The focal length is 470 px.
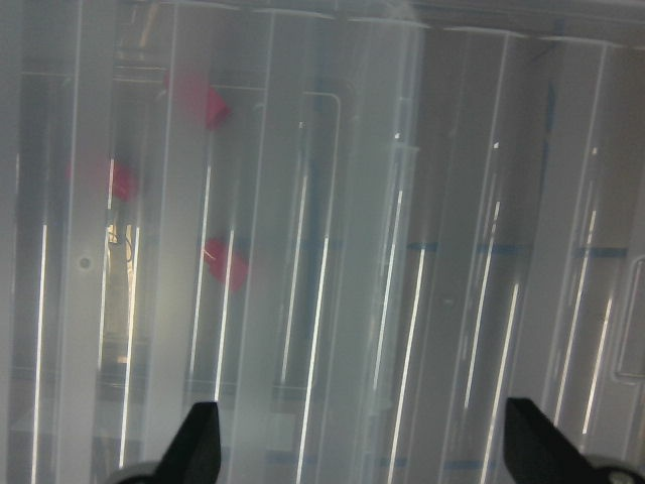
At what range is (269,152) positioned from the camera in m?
0.311

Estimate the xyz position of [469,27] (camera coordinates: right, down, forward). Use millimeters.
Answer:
(91, -137, 303)

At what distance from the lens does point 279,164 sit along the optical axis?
1.024 feet

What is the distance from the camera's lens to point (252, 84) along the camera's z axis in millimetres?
305

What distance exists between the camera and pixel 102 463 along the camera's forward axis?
1.111 feet

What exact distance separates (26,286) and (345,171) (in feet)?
0.768

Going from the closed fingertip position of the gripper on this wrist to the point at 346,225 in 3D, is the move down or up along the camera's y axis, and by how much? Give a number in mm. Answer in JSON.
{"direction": "up", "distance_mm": 69}

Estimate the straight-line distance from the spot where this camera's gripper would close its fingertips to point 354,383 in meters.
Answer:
0.176

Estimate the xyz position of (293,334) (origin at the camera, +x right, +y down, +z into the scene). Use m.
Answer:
(-0.024, 0.067, 0.327)

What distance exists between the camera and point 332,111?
30.8 centimetres

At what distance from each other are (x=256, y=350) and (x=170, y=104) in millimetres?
177

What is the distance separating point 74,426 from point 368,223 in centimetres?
25.7

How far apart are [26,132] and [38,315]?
0.125 meters

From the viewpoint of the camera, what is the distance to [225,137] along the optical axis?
0.310 m

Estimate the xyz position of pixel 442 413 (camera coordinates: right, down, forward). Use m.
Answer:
(0.082, 0.125, 0.333)

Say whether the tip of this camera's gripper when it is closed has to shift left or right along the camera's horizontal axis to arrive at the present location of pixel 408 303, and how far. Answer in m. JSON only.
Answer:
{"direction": "right", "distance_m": 0.044}

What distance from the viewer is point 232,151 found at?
0.311 metres

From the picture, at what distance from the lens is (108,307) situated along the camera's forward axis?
324 mm

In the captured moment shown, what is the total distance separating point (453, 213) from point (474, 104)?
7.2 cm

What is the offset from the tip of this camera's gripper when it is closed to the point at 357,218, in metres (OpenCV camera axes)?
(0.009, -0.074, 0.156)

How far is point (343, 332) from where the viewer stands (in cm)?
32.6

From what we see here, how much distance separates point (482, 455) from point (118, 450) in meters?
0.265
